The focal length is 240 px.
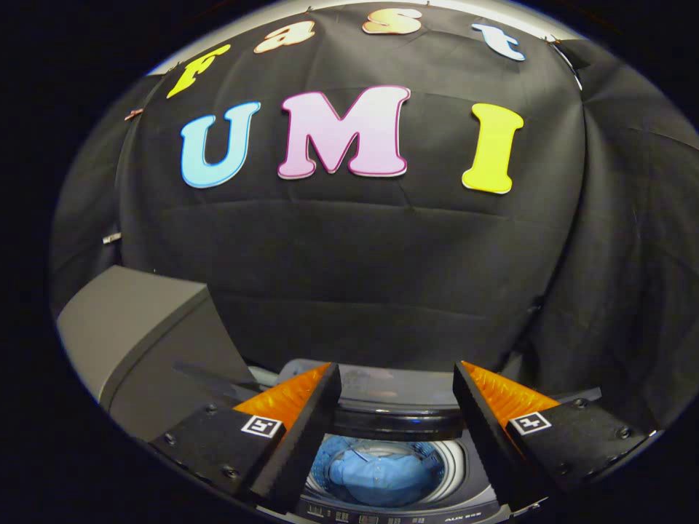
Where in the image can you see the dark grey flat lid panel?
[137, 341]

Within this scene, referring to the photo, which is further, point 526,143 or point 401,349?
point 401,349

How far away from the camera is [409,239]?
0.674 metres

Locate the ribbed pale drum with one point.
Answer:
(452, 466)

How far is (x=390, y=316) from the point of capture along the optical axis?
0.789m

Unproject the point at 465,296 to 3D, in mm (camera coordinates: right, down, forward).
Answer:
(385, 133, 724)

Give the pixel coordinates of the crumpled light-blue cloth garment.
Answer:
(377,477)

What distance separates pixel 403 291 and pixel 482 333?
39.6 cm

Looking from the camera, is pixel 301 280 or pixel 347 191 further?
pixel 301 280

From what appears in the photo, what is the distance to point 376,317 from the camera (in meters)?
0.797

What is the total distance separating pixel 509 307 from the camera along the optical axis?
71.9 cm

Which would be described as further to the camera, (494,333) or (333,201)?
(494,333)

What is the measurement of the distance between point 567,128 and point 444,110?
461mm

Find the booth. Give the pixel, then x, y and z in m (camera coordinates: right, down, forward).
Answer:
(377, 276), at (0.086, 0.053, 0.737)

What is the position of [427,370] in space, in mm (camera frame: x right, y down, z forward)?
(316, 539, 886)

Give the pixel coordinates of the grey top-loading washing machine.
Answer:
[399, 509]

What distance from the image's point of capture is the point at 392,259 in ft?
2.319

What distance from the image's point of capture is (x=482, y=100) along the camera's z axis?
0.454 meters

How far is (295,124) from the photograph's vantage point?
1.883ft

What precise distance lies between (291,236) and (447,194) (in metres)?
0.479

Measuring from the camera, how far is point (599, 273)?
42.1 centimetres

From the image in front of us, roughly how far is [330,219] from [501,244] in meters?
0.533
